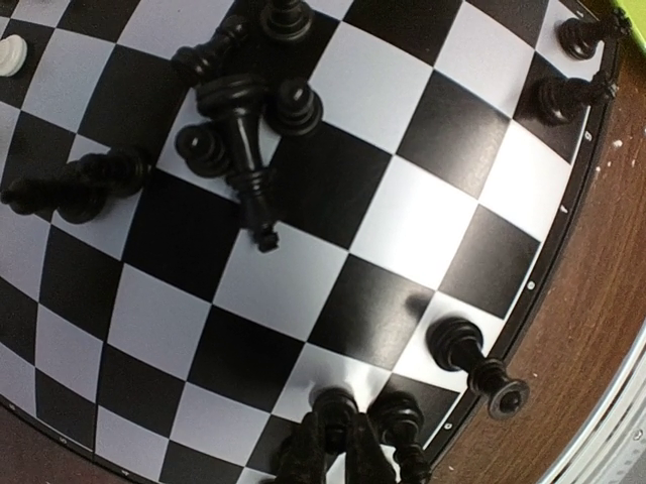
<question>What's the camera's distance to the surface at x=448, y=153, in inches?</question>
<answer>~3.8 inches</answer>
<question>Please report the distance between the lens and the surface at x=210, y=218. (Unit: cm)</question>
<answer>~9.4 centimeters</answer>
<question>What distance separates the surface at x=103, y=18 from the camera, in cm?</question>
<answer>~7.7 centimeters</answer>
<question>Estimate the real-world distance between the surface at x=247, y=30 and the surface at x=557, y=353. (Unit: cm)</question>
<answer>~18.5 centimeters</answer>
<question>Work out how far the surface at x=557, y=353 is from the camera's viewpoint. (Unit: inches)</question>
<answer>~5.4 inches</answer>
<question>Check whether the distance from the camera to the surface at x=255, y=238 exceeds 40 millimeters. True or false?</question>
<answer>true</answer>
